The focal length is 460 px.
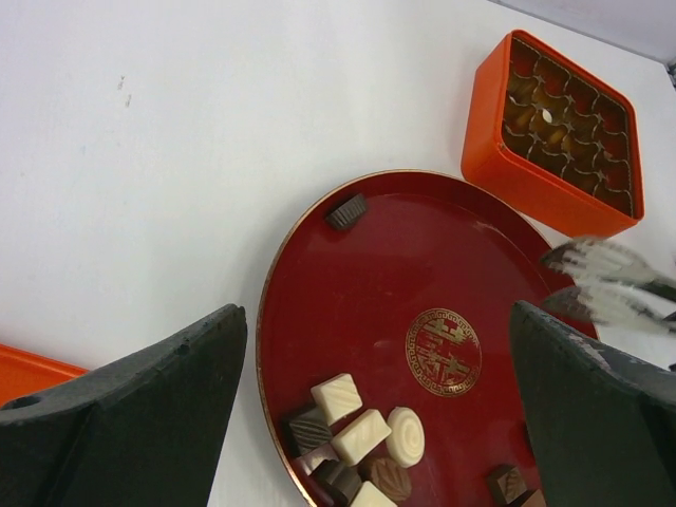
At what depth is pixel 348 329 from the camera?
0.33 meters

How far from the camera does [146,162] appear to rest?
1.088 ft

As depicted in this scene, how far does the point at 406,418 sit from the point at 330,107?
27.1cm

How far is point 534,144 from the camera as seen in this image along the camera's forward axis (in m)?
0.43

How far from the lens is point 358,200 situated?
0.35 m

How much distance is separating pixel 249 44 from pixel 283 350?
26.9 cm

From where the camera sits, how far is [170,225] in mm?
320

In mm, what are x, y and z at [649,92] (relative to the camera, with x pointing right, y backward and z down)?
(476, -652, -248)

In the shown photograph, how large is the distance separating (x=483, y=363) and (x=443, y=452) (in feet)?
0.26

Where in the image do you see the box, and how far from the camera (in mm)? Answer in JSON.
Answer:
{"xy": [524, 174], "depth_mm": 405}

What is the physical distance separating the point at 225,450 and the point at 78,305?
12.2cm

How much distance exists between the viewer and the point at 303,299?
12.90 inches

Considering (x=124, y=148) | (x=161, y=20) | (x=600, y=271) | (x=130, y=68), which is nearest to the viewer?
(x=600, y=271)

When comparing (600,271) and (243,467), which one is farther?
(243,467)

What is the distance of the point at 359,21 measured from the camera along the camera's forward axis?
1.550ft

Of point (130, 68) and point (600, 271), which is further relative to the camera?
point (130, 68)

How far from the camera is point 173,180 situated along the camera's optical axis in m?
0.33

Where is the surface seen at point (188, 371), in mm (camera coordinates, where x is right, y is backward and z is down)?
(-34, -107, 27)
